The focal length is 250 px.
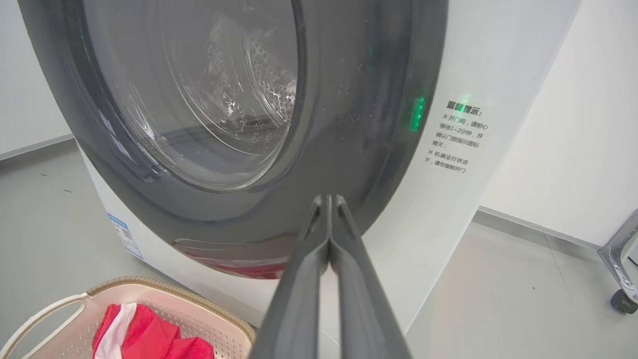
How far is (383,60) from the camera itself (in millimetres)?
125

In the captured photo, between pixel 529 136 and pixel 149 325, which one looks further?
pixel 529 136

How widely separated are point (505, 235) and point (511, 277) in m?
0.181

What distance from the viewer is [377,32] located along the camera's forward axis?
0.396 ft

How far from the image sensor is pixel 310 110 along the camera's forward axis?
6.00 inches

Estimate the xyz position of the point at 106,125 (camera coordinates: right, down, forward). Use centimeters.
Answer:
(-23.4, -6.0, 26.4)

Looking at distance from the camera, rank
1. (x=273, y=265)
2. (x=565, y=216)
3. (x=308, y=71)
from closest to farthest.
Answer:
1. (x=308, y=71)
2. (x=273, y=265)
3. (x=565, y=216)

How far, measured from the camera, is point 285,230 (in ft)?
0.681

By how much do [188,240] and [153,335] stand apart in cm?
15.6

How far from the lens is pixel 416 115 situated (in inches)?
5.29

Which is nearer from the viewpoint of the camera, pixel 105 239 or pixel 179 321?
pixel 179 321

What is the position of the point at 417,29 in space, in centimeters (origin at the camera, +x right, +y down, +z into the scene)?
(4.9, -7.4, 11.9)

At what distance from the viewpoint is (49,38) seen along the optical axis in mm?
225

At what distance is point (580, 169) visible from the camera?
0.563 m

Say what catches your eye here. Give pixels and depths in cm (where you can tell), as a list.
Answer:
- door (369, 99): 13.5 cm
- warning label (456, 137)

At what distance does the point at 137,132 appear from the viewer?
27.8 cm

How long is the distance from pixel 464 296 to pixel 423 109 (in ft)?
1.834

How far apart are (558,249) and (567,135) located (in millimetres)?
367
